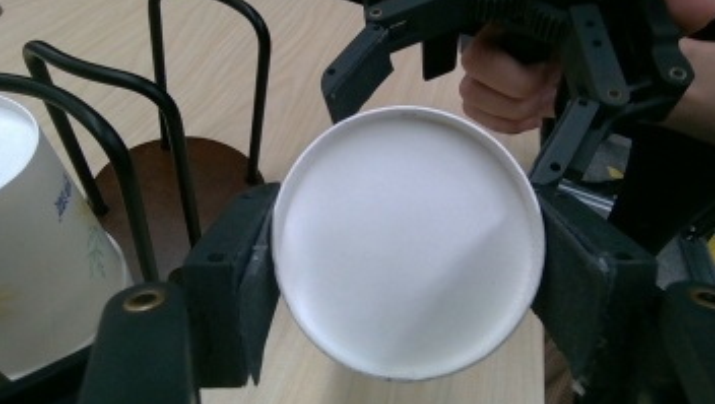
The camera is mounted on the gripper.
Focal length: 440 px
Of the point at [151, 118] and the point at [628, 331], the one sitting further away is the point at [151, 118].
Between the point at [159, 19] and the point at [291, 199], the one more in the foreground is the point at [291, 199].
When the point at [573, 61] and the point at [417, 137] are compared by camera distance, the farther is the point at [573, 61].
A straight line from the point at [628, 331] to the point at [573, 61] would be 122 mm long.
